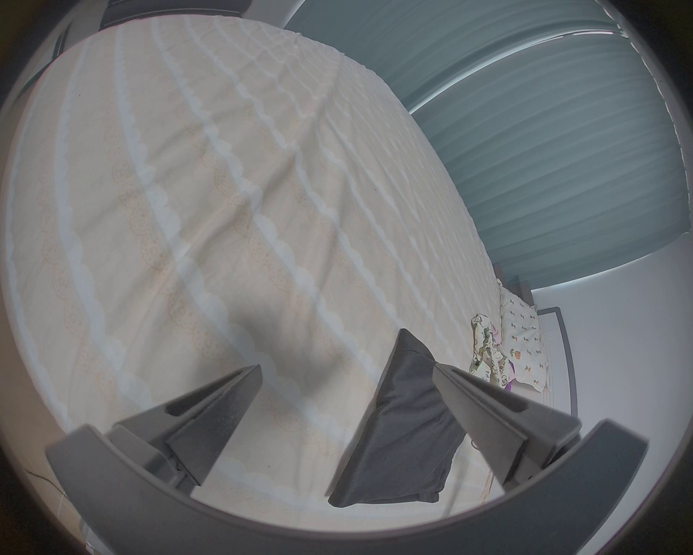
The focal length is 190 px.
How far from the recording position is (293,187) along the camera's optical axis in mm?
186

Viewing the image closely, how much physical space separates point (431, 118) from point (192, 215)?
61.51 inches

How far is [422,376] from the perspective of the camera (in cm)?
22.9

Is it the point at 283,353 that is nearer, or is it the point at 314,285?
the point at 283,353

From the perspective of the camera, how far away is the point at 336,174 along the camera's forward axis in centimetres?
23.7

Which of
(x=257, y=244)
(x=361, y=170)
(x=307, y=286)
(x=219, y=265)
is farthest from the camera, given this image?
(x=361, y=170)

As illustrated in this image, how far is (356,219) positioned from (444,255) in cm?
31.1

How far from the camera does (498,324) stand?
33.80 inches

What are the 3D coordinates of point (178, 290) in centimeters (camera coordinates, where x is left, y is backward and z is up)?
(11.1, -9.9, -0.9)

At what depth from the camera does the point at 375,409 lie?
175mm

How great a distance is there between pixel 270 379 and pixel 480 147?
5.287ft

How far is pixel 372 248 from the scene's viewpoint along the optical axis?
25.0 centimetres

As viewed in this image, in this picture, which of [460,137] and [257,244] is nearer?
[257,244]

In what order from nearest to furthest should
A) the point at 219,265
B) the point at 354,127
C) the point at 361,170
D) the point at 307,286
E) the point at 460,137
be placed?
the point at 219,265, the point at 307,286, the point at 361,170, the point at 354,127, the point at 460,137

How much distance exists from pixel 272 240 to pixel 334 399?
6.21 inches

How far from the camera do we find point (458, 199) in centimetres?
86.9

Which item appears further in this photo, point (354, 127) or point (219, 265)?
point (354, 127)

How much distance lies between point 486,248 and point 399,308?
161.2 centimetres

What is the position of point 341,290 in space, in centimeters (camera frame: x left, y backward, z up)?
(0.5, -20.0, -1.3)

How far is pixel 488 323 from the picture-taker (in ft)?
1.737

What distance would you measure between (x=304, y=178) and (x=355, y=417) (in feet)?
0.876

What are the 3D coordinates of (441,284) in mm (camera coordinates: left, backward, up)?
(-209, -382, -15)

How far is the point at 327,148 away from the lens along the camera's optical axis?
0.785 feet
